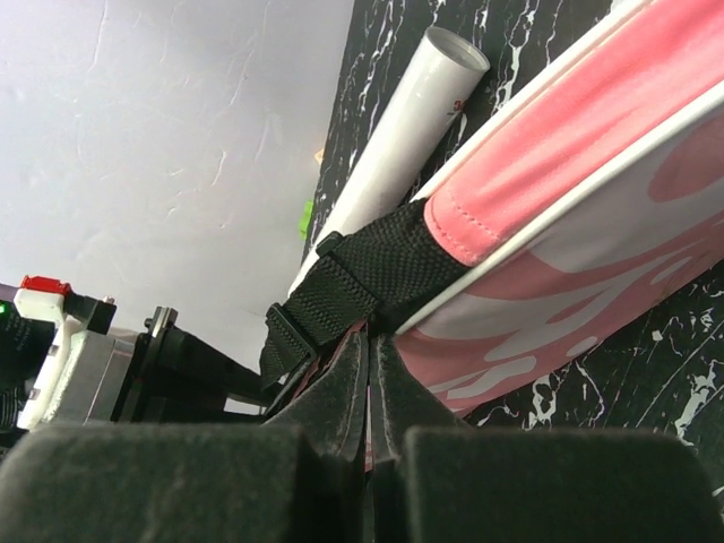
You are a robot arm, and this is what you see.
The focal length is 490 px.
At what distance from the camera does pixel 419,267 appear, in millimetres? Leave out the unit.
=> 121
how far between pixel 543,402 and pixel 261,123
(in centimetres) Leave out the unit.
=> 62.4
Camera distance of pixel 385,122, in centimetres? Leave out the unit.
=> 48.9
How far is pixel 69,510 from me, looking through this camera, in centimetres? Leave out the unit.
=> 3.0
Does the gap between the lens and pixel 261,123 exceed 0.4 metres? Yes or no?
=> Yes.
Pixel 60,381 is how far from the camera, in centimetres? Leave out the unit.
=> 20.9
